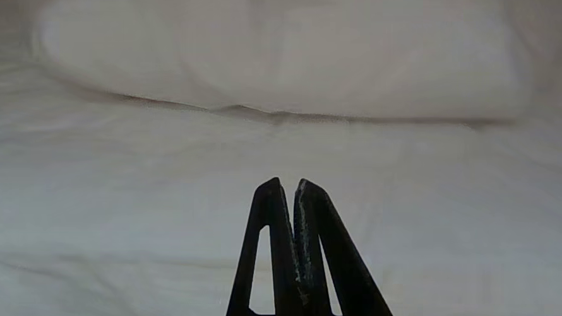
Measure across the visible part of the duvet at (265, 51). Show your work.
Real size ≈ 77.2 cm
Opposite edges: (33, 51), (558, 51)
Apparent size = 558 − 33 = 525 px
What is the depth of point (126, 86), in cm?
58.6
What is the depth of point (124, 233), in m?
0.472
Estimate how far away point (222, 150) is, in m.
0.546
